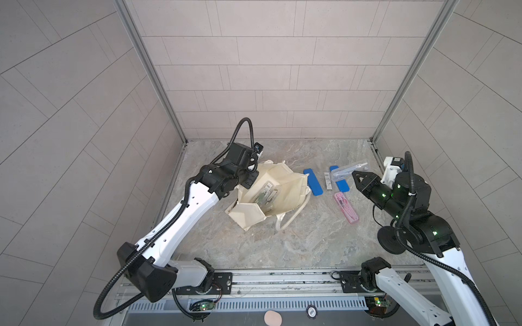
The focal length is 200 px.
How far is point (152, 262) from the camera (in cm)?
37.8
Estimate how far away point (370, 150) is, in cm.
117.6
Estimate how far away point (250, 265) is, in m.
0.78
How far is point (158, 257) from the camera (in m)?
0.38
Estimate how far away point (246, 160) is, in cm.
55.3
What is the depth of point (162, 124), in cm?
104.1
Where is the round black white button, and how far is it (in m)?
(311, 310), 0.682 m
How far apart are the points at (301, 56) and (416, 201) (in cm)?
72.2
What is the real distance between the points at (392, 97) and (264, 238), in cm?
93.4
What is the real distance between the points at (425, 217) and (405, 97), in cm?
75.3
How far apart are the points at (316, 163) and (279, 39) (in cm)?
62.7
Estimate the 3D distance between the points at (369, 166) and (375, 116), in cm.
28.4
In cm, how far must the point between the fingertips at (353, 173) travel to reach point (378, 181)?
10.9
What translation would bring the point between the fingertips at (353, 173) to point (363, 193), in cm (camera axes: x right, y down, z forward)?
-1.6, 4.3, -10.3
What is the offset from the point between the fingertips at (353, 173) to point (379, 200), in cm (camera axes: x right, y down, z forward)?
2.3, 6.3, -10.9
